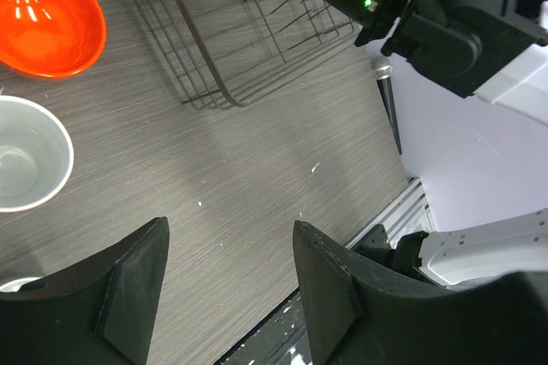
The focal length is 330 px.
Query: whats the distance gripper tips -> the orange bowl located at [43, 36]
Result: 29.1 cm
